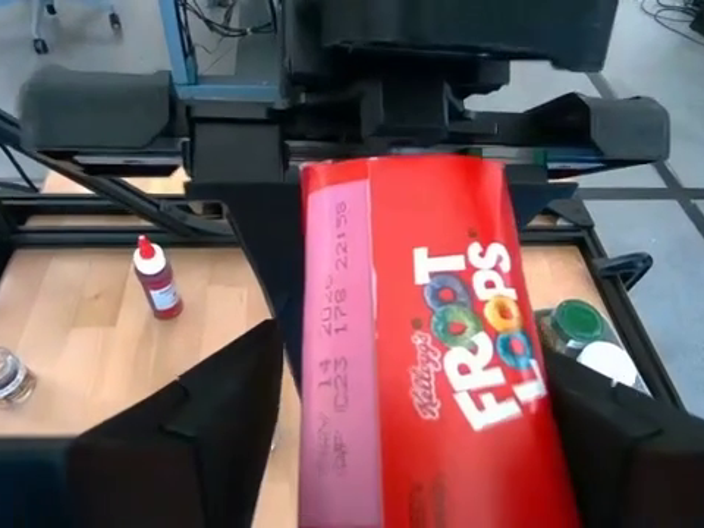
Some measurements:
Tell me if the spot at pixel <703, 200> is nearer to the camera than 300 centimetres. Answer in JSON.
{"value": true}
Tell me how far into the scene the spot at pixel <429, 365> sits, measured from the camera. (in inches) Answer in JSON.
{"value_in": 2.7}
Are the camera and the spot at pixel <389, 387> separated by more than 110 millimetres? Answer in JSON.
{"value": false}
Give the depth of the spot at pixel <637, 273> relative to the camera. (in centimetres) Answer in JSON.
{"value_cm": 60.2}
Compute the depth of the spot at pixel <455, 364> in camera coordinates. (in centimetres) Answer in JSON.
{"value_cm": 6.9}
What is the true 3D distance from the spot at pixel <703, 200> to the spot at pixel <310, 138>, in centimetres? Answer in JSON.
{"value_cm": 241.6}
